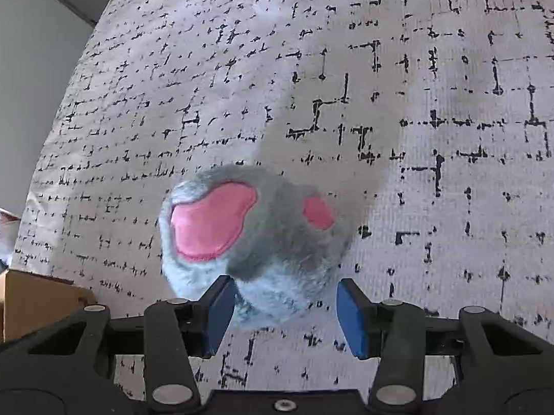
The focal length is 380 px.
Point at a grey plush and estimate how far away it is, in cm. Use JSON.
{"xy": [281, 261], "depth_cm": 16.7}
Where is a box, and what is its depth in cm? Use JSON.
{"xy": [20, 302], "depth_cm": 25.0}
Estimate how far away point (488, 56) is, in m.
0.199
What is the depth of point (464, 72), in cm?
20.3
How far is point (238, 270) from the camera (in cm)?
16.2
